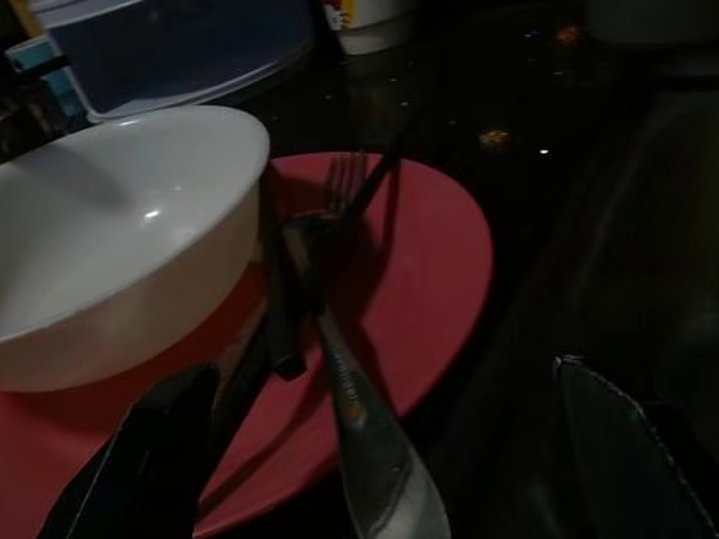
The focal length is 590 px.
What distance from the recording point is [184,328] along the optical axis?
191mm

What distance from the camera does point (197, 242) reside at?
0.170 meters

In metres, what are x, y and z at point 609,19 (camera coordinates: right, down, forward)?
(0.152, -0.152, 0.367)

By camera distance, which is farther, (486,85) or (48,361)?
(486,85)

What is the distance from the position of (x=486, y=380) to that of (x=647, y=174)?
0.680ft

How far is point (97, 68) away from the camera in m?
0.492

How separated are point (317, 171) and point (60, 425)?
0.152 metres

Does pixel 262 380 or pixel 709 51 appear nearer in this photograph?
pixel 262 380

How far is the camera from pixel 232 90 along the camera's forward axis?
0.484m

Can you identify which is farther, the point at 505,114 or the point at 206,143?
the point at 505,114

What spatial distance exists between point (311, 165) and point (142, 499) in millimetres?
223

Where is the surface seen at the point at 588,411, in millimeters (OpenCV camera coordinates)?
(38, 23, 97)

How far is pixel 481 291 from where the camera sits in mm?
173

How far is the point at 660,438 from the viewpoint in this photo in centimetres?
7.9

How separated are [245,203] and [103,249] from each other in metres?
0.110

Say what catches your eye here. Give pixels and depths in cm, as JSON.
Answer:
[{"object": "metal fork", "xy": [343, 191], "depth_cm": 25.5}]

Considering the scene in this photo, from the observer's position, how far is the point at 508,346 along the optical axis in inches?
7.60

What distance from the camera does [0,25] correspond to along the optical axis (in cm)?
66.3
